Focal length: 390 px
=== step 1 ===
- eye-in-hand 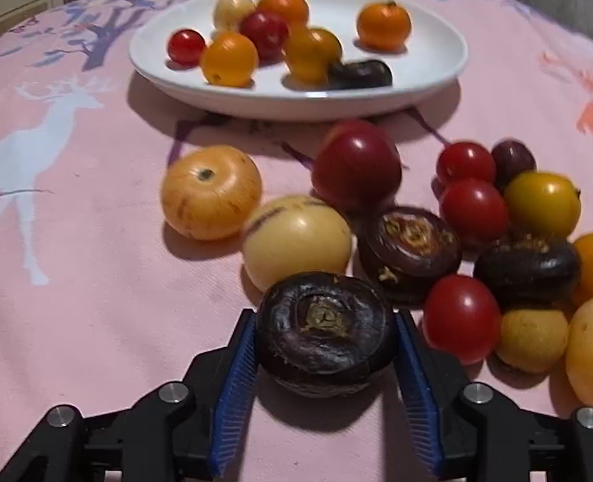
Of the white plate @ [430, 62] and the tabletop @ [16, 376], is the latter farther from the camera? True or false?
false
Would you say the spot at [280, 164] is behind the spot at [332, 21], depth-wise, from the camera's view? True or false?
false
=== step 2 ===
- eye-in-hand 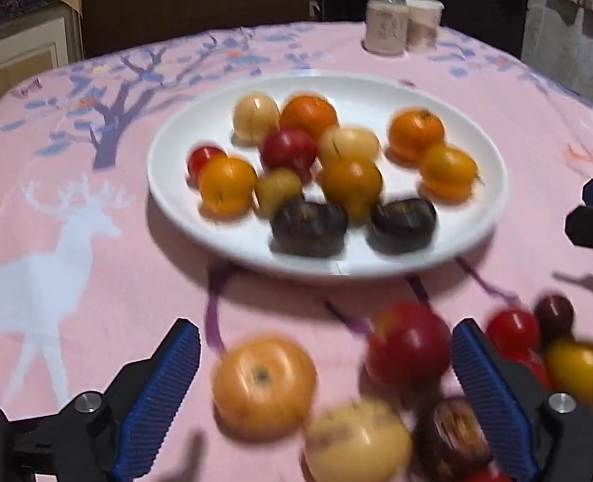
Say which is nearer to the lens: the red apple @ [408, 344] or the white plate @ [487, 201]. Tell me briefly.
The red apple, it seems.
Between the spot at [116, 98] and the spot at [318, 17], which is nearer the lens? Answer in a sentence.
The spot at [116, 98] is nearer the lens.
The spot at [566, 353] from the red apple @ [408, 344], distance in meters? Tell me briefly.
approx 0.080 m
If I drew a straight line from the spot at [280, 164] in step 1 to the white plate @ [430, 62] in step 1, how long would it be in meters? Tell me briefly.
Just about 0.160 m.
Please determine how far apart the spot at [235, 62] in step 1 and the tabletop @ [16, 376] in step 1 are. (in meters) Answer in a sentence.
That's roughly 0.206 m.
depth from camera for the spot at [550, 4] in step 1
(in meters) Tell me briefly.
Depth: 1.226 m.
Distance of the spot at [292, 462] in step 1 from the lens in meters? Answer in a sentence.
That's 0.105 m.
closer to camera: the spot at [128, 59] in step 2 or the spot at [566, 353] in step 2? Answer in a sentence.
Pretty sure it's the spot at [566, 353] in step 2.
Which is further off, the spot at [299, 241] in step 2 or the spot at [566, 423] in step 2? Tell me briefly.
The spot at [299, 241] in step 2.
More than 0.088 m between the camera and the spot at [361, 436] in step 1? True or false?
true
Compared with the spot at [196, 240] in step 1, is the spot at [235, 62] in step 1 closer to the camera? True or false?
false
